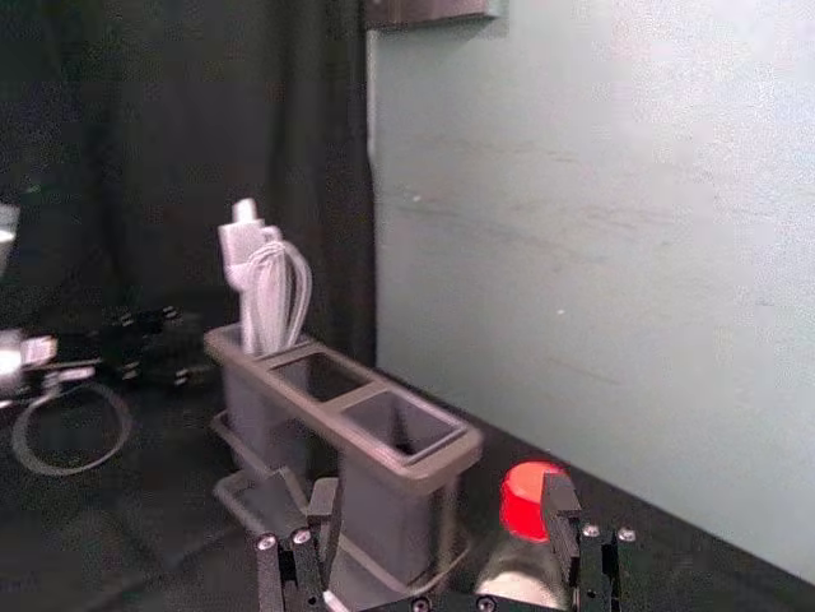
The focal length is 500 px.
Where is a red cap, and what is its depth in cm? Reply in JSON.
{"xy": [525, 499], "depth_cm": 22.9}
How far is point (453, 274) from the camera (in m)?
0.947
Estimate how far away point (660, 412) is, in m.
0.743
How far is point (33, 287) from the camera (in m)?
0.747
